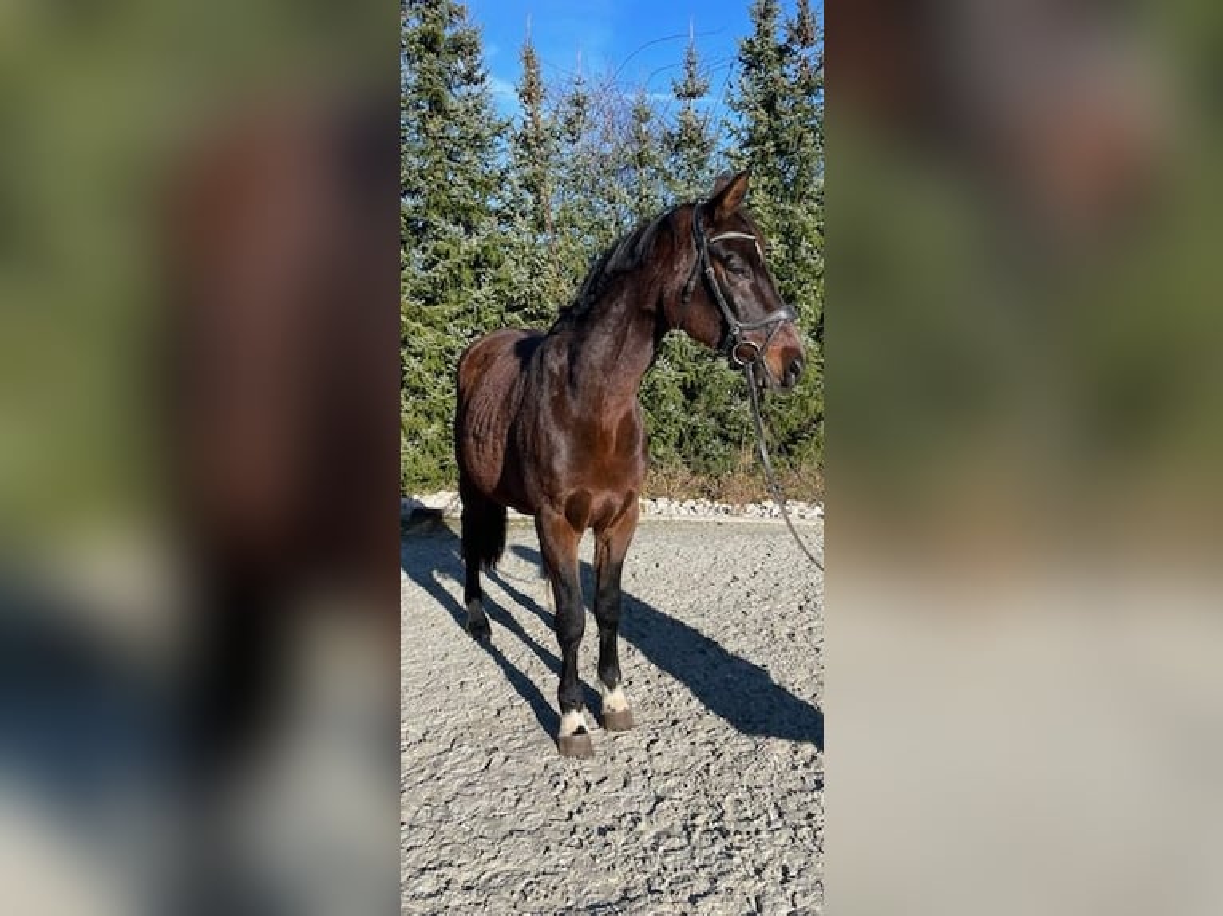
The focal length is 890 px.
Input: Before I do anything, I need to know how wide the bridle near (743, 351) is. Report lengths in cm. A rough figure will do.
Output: ~25 cm
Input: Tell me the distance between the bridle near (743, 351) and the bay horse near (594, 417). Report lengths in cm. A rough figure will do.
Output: ~66 cm
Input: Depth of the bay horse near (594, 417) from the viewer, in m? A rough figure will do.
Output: ~3.22 m
